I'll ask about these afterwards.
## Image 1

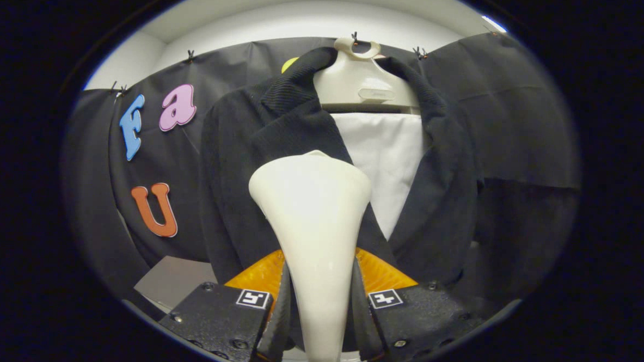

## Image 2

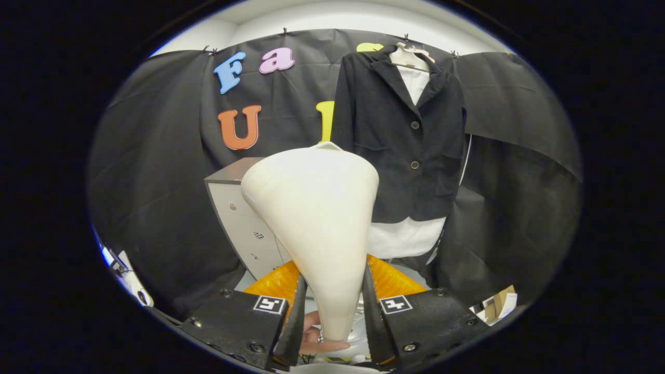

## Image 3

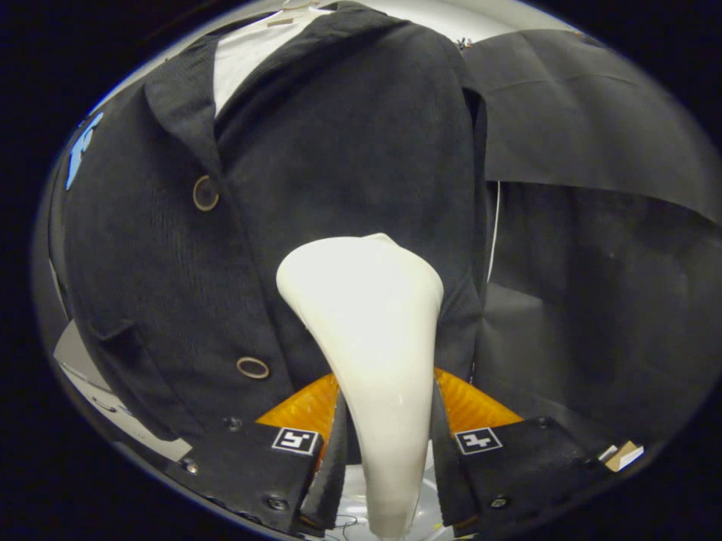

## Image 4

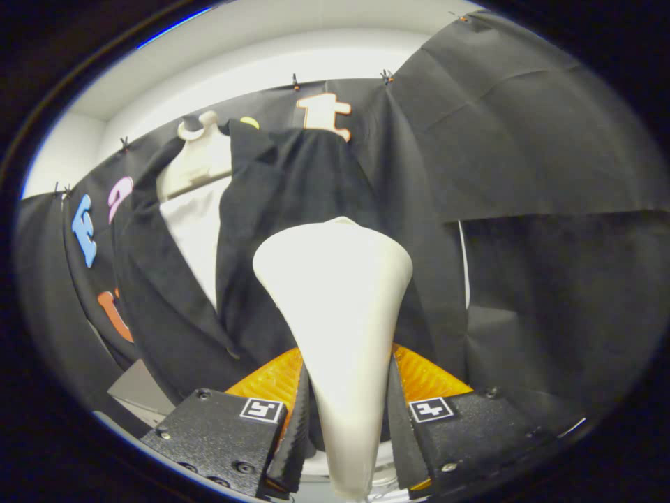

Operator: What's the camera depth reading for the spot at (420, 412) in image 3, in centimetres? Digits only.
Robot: 9.2
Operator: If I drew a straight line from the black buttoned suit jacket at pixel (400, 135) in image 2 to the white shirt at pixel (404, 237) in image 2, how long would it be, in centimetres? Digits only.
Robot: 35.1
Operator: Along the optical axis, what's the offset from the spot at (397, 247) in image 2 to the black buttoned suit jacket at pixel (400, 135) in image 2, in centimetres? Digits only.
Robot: -13.4
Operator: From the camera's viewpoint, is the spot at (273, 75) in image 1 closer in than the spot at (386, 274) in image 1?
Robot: No.
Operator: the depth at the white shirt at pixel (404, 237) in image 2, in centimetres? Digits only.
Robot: 48.3
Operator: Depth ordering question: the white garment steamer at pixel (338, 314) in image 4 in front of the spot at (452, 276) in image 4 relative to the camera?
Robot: Yes.
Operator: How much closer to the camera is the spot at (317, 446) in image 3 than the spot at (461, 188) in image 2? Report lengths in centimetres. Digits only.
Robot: 76.3
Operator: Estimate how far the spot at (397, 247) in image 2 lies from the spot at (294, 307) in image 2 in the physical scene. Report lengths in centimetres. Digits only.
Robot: 51.1
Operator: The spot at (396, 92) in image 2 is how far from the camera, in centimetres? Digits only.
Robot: 30.2
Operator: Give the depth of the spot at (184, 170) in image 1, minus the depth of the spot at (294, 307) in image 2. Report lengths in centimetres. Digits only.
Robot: 46.7
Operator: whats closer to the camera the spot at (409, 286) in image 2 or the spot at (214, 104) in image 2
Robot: spot at (409, 286) in image 2
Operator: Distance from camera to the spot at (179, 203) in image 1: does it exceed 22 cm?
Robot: Yes.
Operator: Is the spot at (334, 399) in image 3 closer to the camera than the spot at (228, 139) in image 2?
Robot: Yes.
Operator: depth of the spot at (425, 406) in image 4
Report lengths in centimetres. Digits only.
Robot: 5.8
